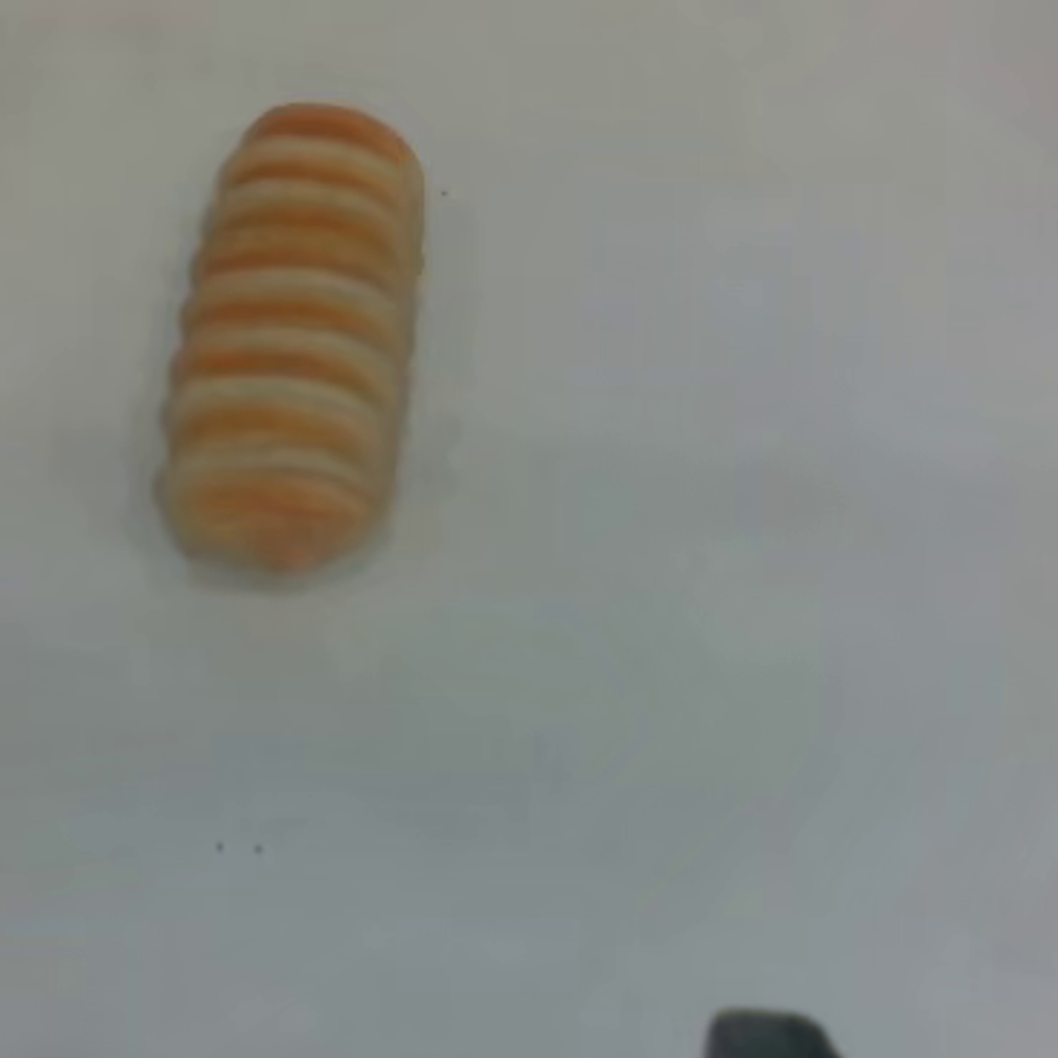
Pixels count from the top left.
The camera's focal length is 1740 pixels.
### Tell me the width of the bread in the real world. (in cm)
Somewhere near 6.5 centimeters.

